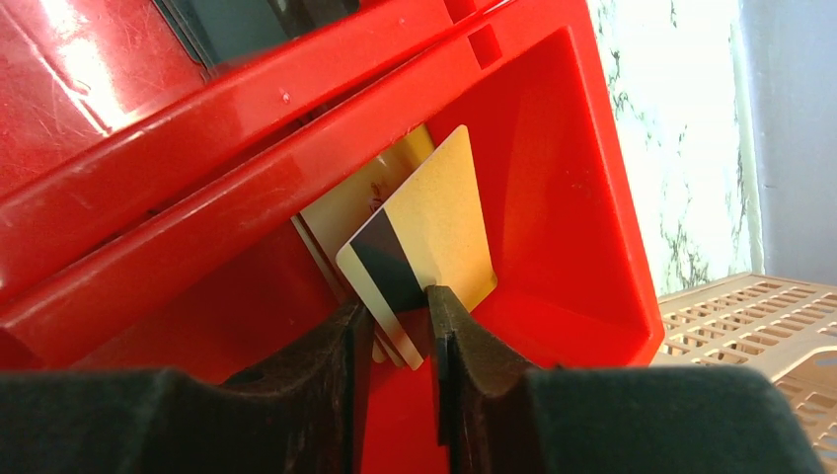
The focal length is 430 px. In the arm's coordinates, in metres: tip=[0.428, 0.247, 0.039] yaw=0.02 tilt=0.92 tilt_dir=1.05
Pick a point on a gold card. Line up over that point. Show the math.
Gold card: pixel (434, 237)
Where the gripper would land: (402, 292)
Error right in the image ~ 0.009 m
Error up in the image ~ 0.020 m
Image right, in the arm's axes = (cos(yaw), sin(yaw)) = (cos(0.02), sin(0.02)) = (1.000, 0.020)
Image up, in the arm's axes = (-sin(yaw), cos(yaw)) = (-0.020, 1.000)
Move = error right * image right + error up * image up = 0.009 * (1.000, 0.020) + 0.020 * (-0.020, 1.000) = (0.009, 0.020) m
Goal = tip + move = (0.428, 0.247) + (0.009, 0.020) = (0.437, 0.267) m
Distance to move = sqrt(0.009**2 + 0.020**2) = 0.022 m
Lined up before moving (within 0.02 m)? 0.022 >= 0.02, so no
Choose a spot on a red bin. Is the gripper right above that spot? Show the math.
Red bin: pixel (582, 178)
Where the gripper would land: (402, 292)
Error right in the image ~ 0.029 m
Error up in the image ~ 0.039 m
Image right, in the arm's axes = (cos(yaw), sin(yaw)) = (cos(0.02), sin(0.02)) = (1.000, 0.020)
Image up, in the arm's axes = (-sin(yaw), cos(yaw)) = (-0.020, 1.000)
Move = error right * image right + error up * image up = 0.029 * (1.000, 0.020) + 0.039 * (-0.020, 1.000) = (0.028, 0.040) m
Goal = tip + move = (0.428, 0.247) + (0.028, 0.040) = (0.456, 0.287) m
Distance to move = sqrt(0.028**2 + 0.040**2) = 0.049 m
Lined up (within 0.02 m)? 0.049 >= 0.02, so no
